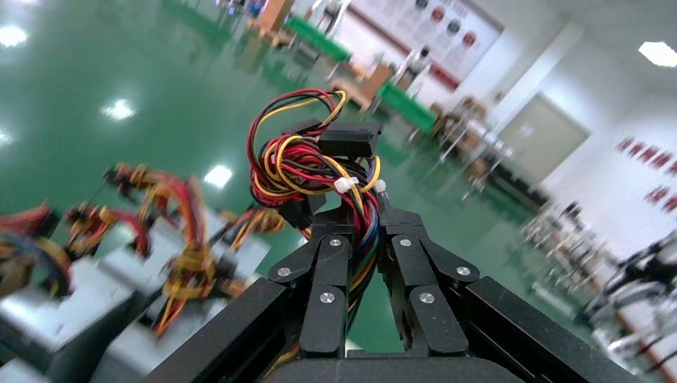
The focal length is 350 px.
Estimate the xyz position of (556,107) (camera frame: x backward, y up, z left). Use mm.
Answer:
(-4611, 1178, -2883)

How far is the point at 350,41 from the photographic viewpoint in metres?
4.201

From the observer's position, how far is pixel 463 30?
4.414 meters

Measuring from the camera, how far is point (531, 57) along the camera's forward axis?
4.485 m

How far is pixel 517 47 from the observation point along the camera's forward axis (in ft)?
14.646

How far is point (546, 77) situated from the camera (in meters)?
4.529

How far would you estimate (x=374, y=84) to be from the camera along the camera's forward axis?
327.4 cm

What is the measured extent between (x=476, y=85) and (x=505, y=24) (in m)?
0.802

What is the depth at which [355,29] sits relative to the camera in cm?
415.5

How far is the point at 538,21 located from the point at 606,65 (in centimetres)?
104.4

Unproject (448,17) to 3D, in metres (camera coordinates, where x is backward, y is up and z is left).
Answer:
(-4.372, 2.256, -1.357)

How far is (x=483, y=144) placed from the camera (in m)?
3.921

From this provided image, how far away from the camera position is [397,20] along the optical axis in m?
4.398

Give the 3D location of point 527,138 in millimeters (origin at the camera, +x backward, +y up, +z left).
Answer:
(-4784, 789, -2575)
